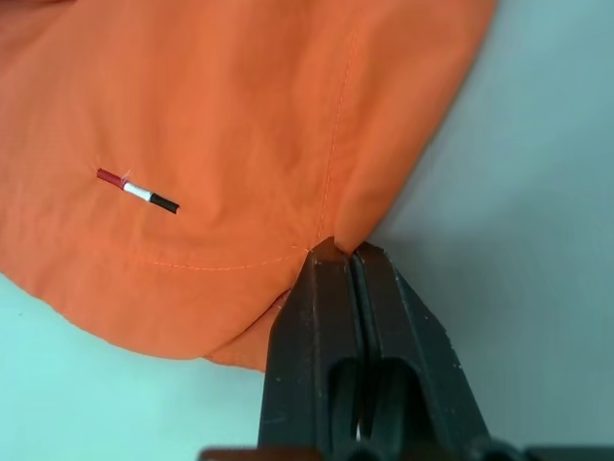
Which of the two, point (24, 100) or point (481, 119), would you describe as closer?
point (481, 119)

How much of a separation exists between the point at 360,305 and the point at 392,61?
0.178 feet

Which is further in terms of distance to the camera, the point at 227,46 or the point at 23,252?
the point at 23,252

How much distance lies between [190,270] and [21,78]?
0.316ft

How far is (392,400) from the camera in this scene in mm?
63

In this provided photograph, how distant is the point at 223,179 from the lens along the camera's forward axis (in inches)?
4.22

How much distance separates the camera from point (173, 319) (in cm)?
12.0

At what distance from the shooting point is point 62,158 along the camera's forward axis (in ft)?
0.435

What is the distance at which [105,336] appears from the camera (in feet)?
0.437

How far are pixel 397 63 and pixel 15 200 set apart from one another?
143 mm

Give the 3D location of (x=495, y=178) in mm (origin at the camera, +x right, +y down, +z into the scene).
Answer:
(44, -12, 90)

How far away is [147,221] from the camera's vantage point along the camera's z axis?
4.81 inches

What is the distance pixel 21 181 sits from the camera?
0.139 metres

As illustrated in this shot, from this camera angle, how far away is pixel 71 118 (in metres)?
0.131

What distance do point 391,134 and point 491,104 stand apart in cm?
2.6

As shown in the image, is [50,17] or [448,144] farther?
[50,17]

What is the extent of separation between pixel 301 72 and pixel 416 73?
0.029 meters

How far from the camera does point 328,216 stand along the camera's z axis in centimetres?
9.6

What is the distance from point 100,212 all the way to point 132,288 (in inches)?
1.13

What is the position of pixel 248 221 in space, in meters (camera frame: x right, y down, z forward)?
(-0.016, -0.003, 0.107)

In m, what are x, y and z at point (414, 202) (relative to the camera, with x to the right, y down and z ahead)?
(0.028, -0.007, 0.100)
